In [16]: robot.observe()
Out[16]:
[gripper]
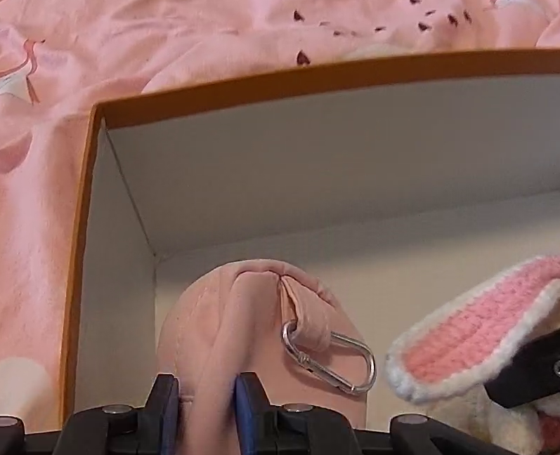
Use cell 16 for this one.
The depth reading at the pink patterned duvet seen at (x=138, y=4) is 0.519 m.
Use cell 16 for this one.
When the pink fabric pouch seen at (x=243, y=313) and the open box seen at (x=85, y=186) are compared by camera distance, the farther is the open box.
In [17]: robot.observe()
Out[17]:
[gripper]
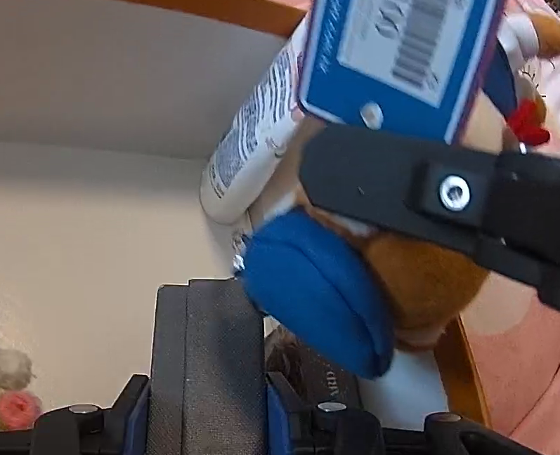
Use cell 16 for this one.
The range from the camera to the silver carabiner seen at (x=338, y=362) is 0.186 m.
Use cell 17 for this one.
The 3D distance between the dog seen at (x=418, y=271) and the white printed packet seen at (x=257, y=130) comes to 0.147 m.
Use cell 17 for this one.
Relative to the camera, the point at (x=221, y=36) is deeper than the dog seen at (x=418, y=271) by 0.118 m.
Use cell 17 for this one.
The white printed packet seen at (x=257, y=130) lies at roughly 0.240 m from the camera.
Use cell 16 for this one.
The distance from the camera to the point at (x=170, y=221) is 0.296 m.
